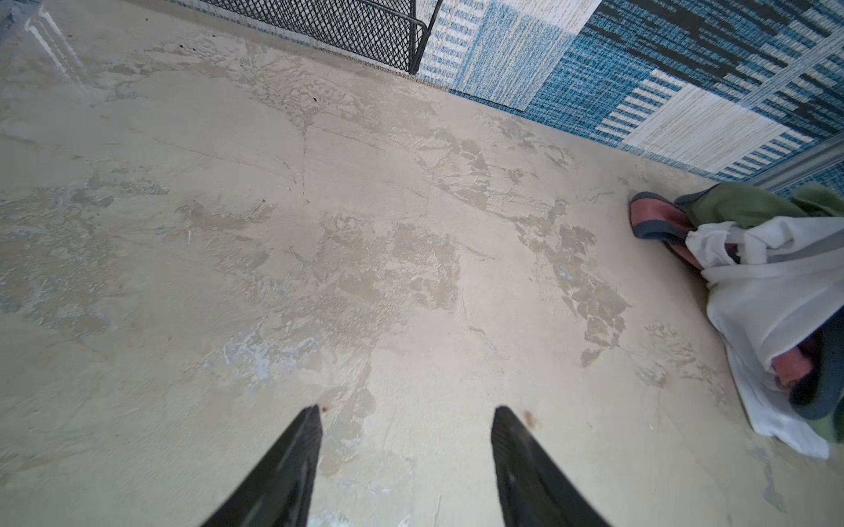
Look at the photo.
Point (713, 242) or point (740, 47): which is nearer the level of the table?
Point (713, 242).

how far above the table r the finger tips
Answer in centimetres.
About 14.9 centimeters.

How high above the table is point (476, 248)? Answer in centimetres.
About 0.0 centimeters.

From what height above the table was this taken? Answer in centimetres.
About 25.1 centimeters.

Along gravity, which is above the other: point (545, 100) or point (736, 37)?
Point (736, 37).

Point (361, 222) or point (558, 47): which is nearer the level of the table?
Point (361, 222).

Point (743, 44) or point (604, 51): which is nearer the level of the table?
Point (604, 51).

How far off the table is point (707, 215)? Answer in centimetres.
About 5.7 centimeters.

